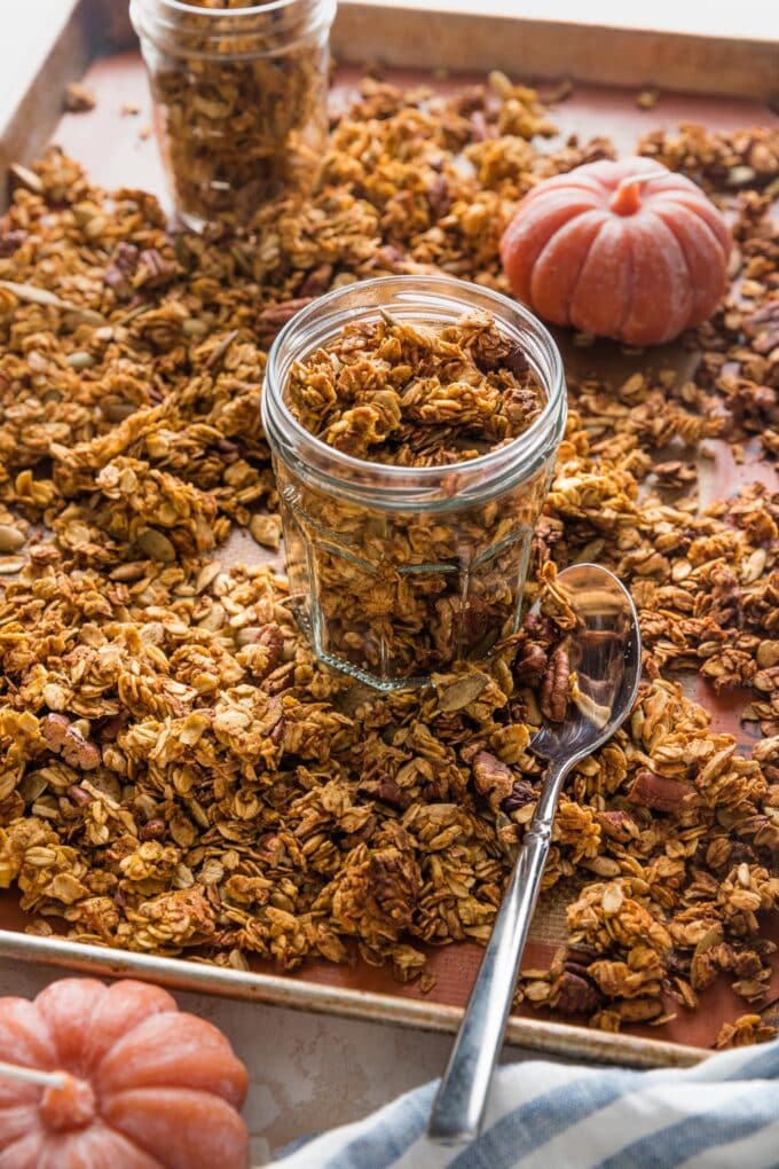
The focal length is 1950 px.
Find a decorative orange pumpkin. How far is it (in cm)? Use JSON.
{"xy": [619, 251], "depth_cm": 64.9}
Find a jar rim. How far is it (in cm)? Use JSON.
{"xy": [400, 471], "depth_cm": 51.0}
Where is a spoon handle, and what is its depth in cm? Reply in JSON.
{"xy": [494, 985], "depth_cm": 48.2}
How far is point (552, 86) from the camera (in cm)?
78.8
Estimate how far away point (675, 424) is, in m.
0.638
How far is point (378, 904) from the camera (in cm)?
51.2
